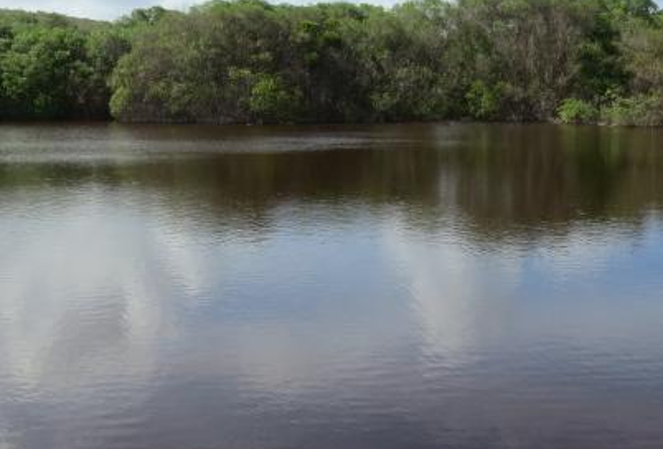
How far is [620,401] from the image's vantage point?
39.1 feet

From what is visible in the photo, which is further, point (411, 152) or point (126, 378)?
point (411, 152)

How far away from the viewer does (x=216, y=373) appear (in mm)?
12990

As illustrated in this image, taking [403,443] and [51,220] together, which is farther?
[51,220]

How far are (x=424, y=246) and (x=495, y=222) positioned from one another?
446 cm

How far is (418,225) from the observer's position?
25.0 meters

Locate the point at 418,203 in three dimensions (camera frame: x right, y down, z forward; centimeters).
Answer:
(287, -69, 2907)

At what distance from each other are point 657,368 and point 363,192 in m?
19.0

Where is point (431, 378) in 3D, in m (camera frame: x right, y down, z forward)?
(1.44, 2.22, 12.79)

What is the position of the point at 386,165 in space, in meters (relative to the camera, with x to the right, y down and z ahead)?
(2.59, -2.74, 41.00)

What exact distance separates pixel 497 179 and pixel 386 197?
7419 mm

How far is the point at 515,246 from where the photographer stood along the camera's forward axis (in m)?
21.9

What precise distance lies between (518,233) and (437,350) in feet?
34.1

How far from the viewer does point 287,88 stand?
79096 mm

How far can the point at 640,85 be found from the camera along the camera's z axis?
73.4 meters

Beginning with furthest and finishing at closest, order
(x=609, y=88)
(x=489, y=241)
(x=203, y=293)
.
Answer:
1. (x=609, y=88)
2. (x=489, y=241)
3. (x=203, y=293)

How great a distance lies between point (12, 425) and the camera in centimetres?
1129

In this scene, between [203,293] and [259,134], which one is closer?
[203,293]

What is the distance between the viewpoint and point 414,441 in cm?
1073

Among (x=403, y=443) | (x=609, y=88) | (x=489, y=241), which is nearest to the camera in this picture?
(x=403, y=443)

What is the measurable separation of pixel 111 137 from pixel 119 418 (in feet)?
166

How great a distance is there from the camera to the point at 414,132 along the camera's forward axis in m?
66.3

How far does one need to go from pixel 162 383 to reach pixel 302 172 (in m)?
25.6
